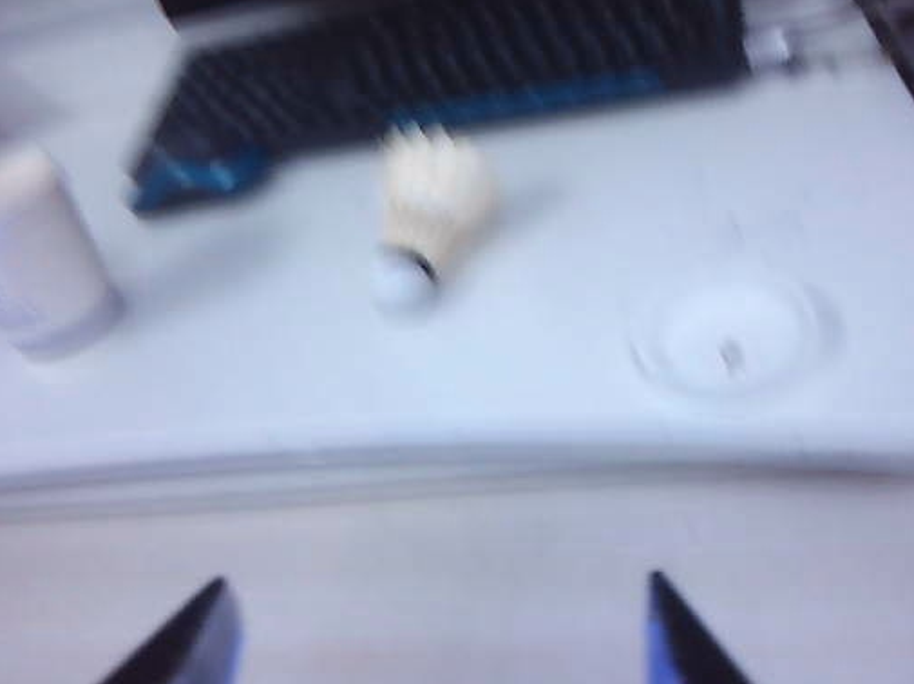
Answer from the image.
**Fill the blank with left or right so the sentence is incorrect for the camera view: 'The gripper is not to the ___ of the badminton.'
Format: JSON**
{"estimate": "right"}

**Is the part of the flat dish seen at (728,337) lost if only the right half of the frame is kept? Format: JSON**
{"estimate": "no"}

**In standard image coordinates, is the x value of the flat dish seen at (728,337) less than half the image width? Format: JSON**
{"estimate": "no"}

